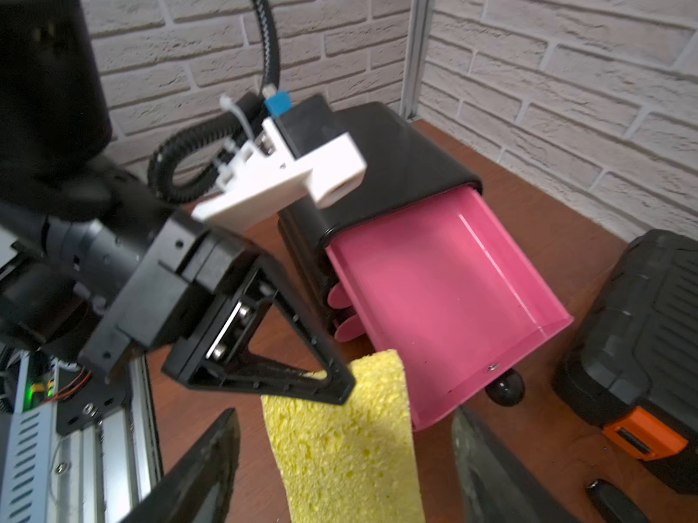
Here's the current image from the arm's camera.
Suppose the dark tool handle seen at (x=602, y=498) gets flicked horizontally so it crosses the whole picture before leaving. Does it go right or left? -> left
Which way does the dark tool handle seen at (x=602, y=498) travel if it's shoved inward, toward the photo's middle, left or right? -> left
